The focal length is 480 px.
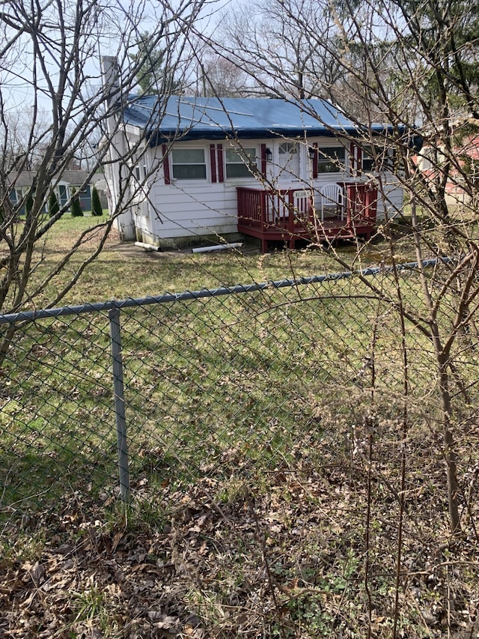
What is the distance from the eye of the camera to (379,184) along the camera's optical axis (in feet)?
5.45

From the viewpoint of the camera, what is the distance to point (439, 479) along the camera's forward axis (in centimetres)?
287

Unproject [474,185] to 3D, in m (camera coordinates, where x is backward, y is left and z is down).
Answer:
(-1.74, -0.85, -0.48)

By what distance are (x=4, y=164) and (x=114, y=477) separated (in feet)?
7.12

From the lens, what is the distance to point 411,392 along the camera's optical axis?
211 cm

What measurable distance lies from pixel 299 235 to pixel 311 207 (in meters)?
0.18

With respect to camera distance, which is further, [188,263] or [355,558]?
[188,263]

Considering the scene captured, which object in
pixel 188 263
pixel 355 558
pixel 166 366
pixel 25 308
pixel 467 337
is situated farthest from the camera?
pixel 188 263

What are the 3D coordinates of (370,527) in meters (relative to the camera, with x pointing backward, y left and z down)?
(-2.43, -0.67, 1.05)

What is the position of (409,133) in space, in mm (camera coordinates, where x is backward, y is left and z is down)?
(-1761, -625, -682)

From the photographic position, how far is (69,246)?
44.3 feet

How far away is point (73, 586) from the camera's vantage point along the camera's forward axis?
7.65ft

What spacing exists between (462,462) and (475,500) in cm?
41

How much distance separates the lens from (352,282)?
7.98 ft

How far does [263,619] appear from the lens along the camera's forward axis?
193 centimetres

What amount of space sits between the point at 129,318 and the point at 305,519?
13.1ft

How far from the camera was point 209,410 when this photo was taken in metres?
4.06

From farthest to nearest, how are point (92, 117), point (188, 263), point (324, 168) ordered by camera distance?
point (324, 168) > point (188, 263) > point (92, 117)

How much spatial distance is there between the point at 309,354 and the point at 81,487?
68.9 inches

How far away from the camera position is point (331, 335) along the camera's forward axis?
5133 millimetres

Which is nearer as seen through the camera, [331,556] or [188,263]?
[331,556]

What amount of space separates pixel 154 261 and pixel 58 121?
8.00 metres

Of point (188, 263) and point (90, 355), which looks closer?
point (90, 355)
